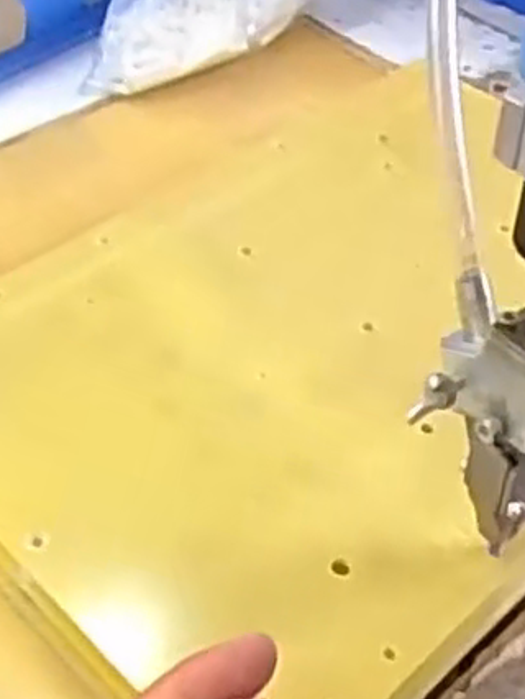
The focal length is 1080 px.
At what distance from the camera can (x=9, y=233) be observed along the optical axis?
46.1 centimetres

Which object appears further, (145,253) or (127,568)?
(145,253)

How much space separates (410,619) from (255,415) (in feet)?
0.273

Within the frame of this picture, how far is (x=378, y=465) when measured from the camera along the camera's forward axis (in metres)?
0.338

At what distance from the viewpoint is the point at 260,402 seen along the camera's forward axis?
35.7 cm

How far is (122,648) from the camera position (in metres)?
0.299

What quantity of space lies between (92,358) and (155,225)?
2.84 inches

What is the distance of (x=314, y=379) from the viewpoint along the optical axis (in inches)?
14.36

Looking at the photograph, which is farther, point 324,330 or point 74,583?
point 324,330

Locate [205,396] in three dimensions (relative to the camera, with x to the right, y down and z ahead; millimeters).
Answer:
(-18, 15, 357)

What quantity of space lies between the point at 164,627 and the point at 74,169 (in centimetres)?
24.9

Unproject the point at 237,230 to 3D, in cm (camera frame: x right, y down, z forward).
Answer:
(-1.0, -4.6, 41.6)

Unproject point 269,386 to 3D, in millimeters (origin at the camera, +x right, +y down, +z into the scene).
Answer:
(3, 12, 362)

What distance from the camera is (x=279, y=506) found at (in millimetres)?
330

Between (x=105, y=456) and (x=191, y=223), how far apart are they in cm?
11.7

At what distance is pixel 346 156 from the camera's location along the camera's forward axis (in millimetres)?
454

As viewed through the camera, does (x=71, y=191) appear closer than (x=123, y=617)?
No

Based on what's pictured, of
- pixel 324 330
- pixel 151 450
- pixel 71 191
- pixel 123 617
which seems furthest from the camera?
pixel 71 191

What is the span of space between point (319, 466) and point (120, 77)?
25.8 centimetres

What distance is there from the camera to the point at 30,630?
33.3 cm

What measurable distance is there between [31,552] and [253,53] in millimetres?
316

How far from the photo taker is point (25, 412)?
0.346 m

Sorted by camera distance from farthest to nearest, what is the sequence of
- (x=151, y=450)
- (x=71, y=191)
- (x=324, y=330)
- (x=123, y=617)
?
(x=71, y=191) → (x=324, y=330) → (x=151, y=450) → (x=123, y=617)
